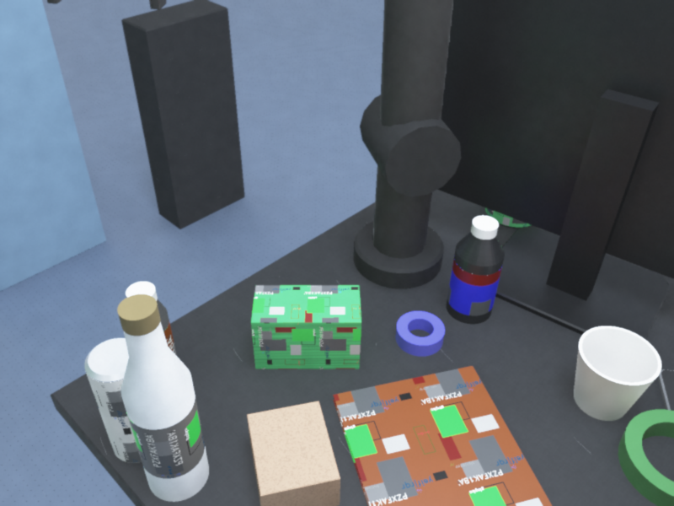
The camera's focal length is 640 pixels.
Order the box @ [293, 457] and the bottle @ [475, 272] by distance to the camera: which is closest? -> The box, it seems.
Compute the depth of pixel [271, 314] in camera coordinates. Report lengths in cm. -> I'd estimate 71.1 centimetres.
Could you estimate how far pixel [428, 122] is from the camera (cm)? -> Around 73.0 centimetres.
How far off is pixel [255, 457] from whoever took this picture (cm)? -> Approximately 60.6 centimetres.
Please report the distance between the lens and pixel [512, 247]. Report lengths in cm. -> That's 92.2 centimetres.
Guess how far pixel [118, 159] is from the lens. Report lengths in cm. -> I'd estimate 234.6 centimetres.
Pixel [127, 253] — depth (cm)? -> 192.5 centimetres, roughly.
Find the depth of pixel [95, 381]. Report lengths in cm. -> Roughly 57.3 centimetres from the viewpoint.
